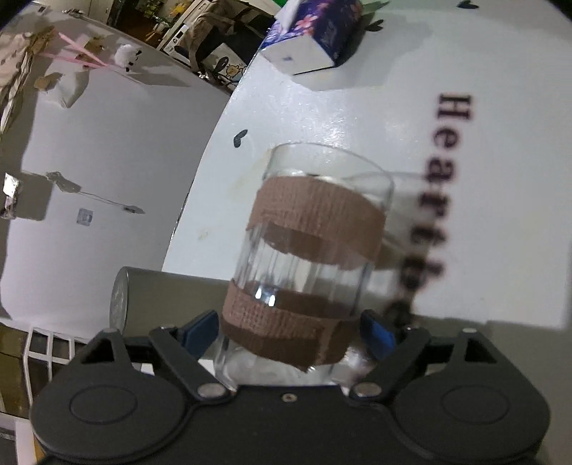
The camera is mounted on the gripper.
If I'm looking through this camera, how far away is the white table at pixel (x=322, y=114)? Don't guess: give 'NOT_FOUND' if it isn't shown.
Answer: The depth is 23cm.
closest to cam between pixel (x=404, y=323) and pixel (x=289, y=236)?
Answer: It's pixel (x=289, y=236).
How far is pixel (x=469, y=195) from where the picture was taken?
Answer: The depth is 13cm.
